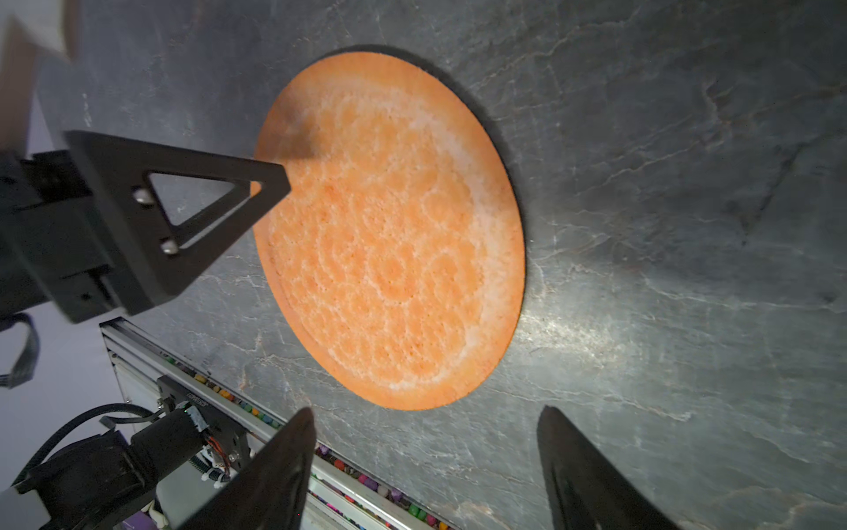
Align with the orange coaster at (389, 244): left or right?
left

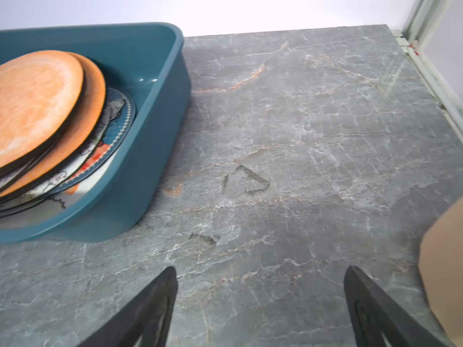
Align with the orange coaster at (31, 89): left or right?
left

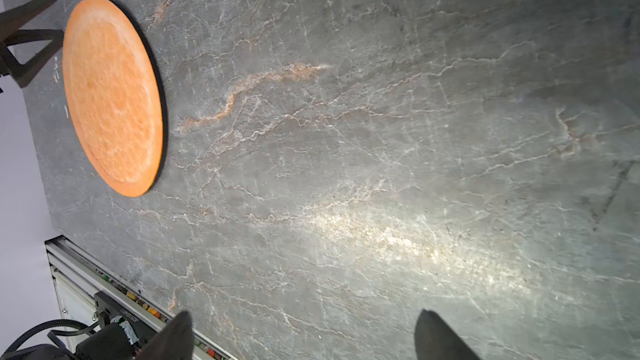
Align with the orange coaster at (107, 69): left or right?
left

